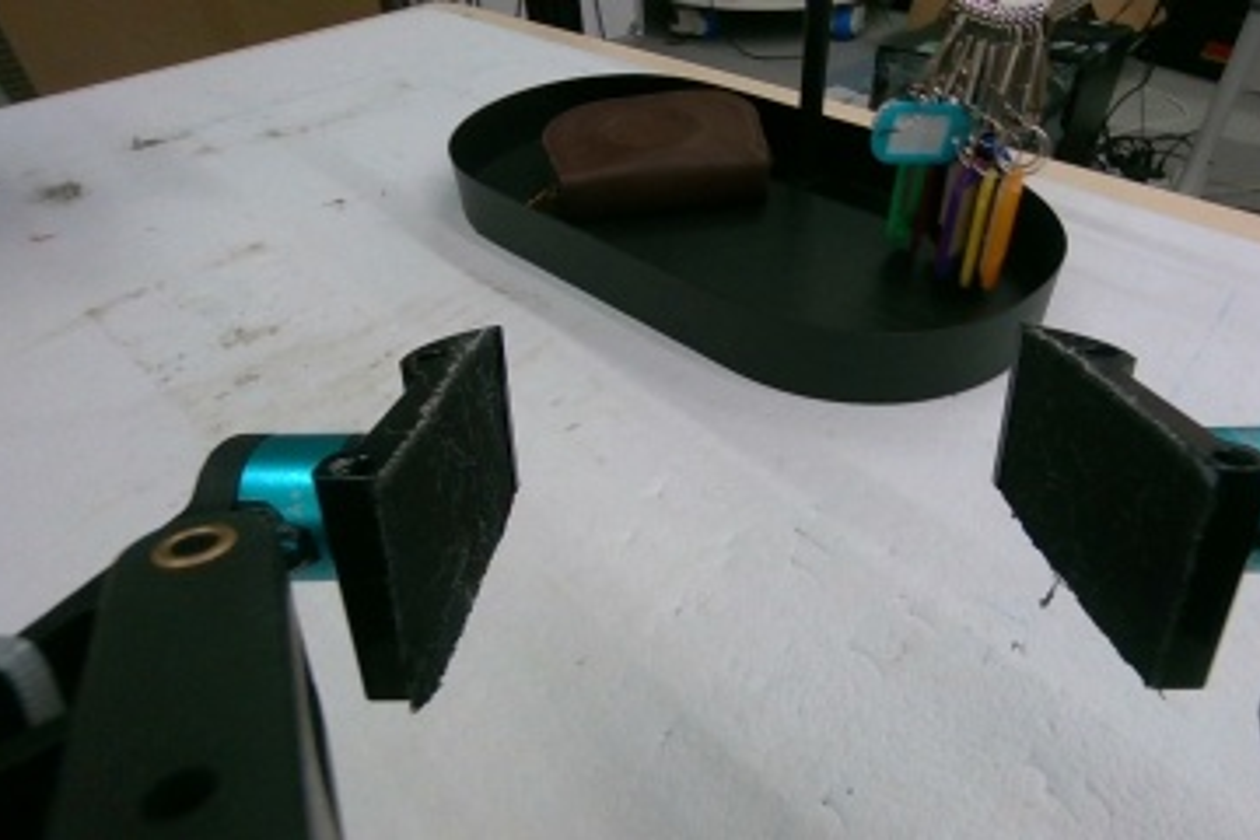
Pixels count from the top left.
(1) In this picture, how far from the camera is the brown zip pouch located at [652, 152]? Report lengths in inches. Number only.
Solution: 13.9
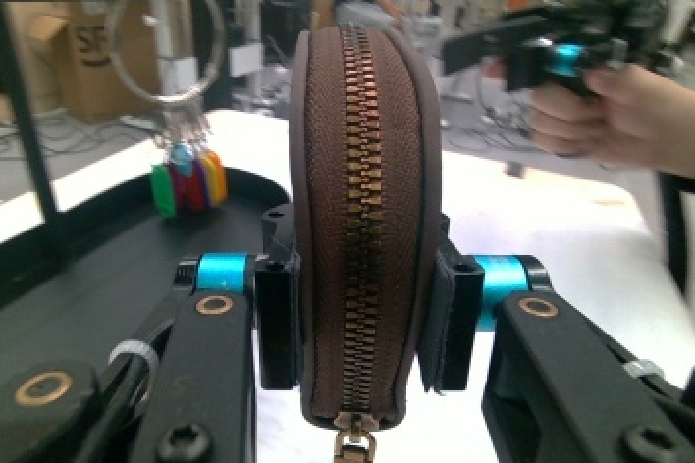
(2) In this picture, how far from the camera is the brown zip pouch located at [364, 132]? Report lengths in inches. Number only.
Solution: 3.1
